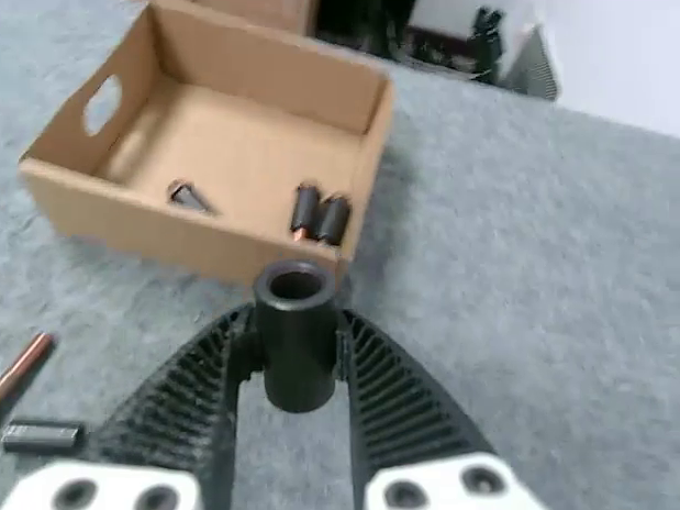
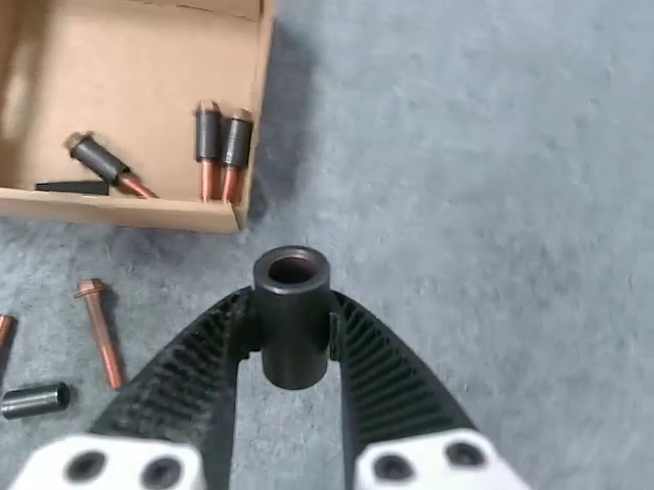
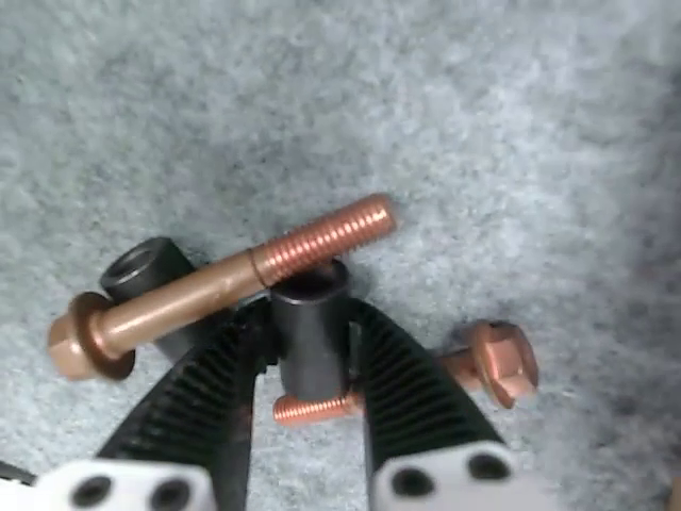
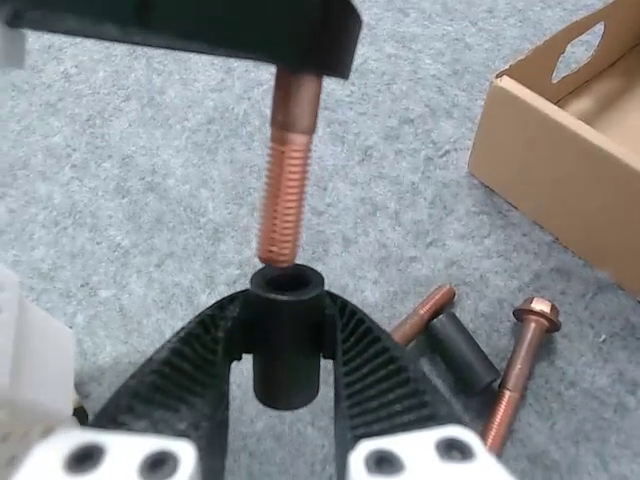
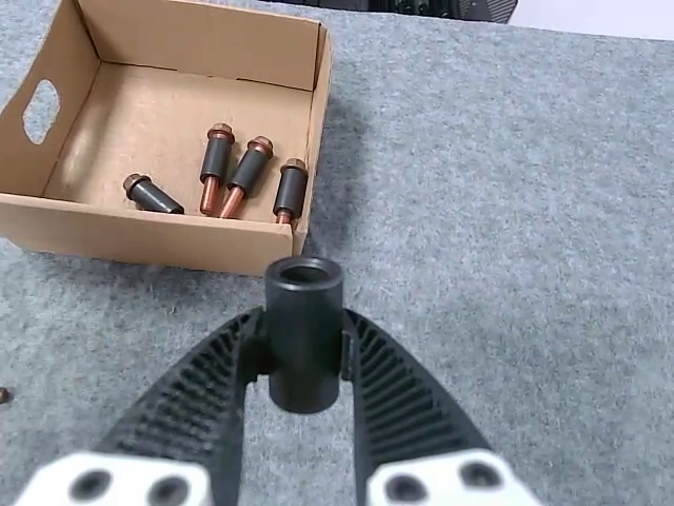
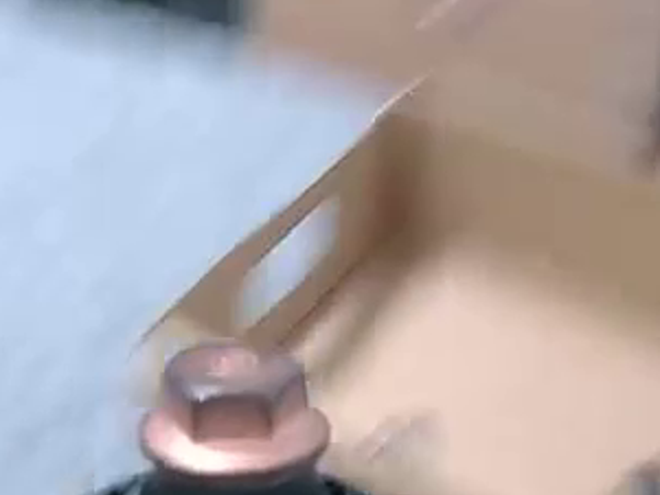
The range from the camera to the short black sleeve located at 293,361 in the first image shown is 12.1 centimetres.
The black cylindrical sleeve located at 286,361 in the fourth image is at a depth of 12.1 centimetres.
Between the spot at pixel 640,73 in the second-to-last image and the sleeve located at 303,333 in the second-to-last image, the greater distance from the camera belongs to the spot at pixel 640,73 in the second-to-last image.
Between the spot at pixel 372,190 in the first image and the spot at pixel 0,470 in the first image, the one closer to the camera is the spot at pixel 0,470 in the first image.
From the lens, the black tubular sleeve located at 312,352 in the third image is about 10.4 centimetres away.
